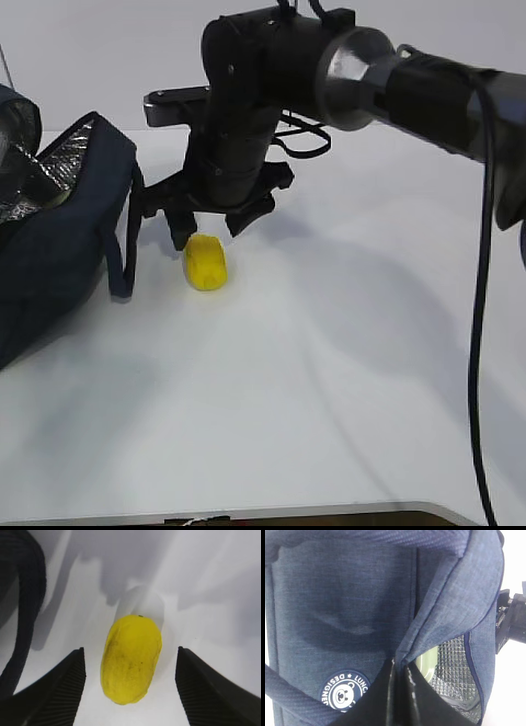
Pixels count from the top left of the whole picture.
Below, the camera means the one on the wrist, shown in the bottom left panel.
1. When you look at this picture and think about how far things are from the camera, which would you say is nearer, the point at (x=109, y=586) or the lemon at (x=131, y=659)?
The lemon at (x=131, y=659).
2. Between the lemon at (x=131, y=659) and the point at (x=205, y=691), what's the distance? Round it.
7 centimeters.
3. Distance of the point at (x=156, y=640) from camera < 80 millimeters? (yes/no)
No.
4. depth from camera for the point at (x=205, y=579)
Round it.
17 centimeters.
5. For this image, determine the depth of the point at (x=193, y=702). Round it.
10 centimeters.
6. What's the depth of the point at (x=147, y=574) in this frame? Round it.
18 centimeters.
